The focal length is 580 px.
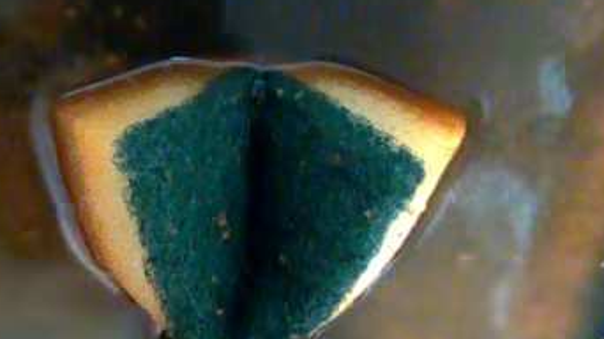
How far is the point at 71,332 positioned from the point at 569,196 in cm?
9.1

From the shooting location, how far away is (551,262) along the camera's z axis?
0.117m

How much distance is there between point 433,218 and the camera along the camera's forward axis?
10.5 cm

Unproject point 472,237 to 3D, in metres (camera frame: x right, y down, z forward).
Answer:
(0.030, 0.012, 0.109)

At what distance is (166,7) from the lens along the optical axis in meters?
0.072

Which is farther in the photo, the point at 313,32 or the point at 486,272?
the point at 486,272

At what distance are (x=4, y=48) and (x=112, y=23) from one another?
14 millimetres

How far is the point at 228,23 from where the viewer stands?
7.5 cm

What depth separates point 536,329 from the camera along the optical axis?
0.410 feet

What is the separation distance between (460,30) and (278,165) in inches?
1.44

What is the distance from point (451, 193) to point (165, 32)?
0.057 metres

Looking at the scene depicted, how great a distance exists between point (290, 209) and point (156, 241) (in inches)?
0.66

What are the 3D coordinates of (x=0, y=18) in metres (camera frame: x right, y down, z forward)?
(-0.038, -0.019, 0.067)

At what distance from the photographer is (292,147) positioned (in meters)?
0.072

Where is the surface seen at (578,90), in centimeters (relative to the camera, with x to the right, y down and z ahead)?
(4.5, -1.3, 10.0)

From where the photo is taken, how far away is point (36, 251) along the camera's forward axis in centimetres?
8.4

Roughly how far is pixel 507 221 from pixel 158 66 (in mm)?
70

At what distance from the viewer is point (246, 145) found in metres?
0.073

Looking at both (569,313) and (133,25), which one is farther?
(569,313)

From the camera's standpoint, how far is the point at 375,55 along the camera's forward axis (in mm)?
83

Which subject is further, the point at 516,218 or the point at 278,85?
the point at 516,218
